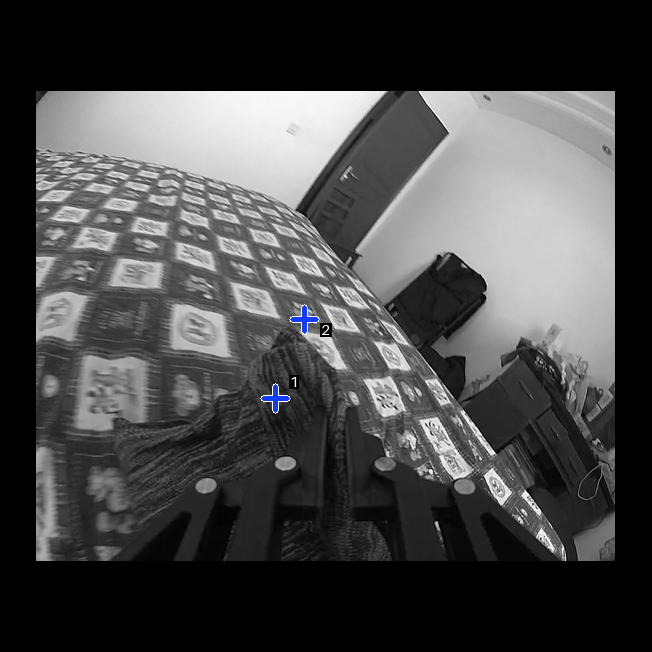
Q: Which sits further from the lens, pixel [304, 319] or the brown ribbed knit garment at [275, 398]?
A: Pixel [304, 319]
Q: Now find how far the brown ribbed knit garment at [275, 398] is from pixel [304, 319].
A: About 12.8 in
